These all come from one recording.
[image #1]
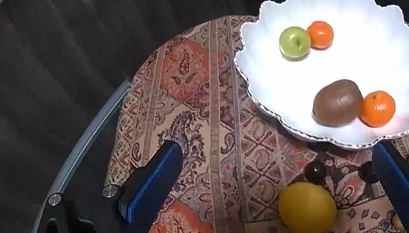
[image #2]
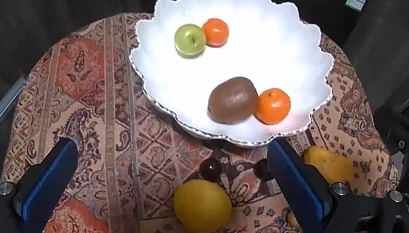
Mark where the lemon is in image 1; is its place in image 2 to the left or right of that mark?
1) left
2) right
1
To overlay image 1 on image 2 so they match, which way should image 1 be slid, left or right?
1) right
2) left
2
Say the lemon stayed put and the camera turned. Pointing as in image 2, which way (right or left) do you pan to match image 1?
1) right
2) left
2
